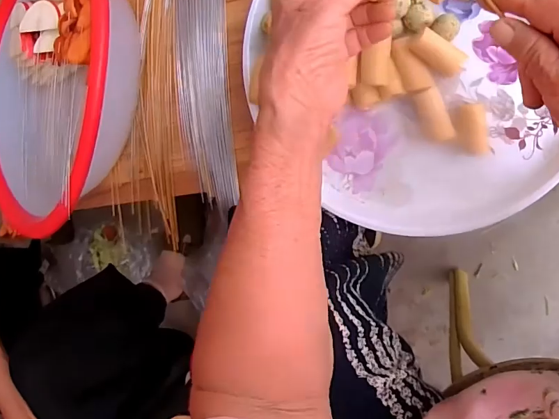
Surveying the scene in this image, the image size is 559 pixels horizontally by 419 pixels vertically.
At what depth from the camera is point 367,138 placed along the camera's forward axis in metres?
0.397

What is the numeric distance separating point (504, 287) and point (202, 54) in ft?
1.927

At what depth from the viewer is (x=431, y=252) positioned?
69.0cm

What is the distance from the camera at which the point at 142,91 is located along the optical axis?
517 mm

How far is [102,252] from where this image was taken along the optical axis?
104.1 cm

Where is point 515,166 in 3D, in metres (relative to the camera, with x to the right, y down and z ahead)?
(0.211, -0.039, 0.343)

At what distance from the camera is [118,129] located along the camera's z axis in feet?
1.769

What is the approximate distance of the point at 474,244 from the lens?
0.650 meters

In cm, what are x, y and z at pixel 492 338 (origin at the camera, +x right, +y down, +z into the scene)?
(35.8, 23.6, 66.4)

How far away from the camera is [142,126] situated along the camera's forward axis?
1.732ft

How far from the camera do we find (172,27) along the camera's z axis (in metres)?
0.485

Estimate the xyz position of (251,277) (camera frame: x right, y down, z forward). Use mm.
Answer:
(-18, 39, 250)

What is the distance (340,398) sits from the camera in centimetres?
30.3
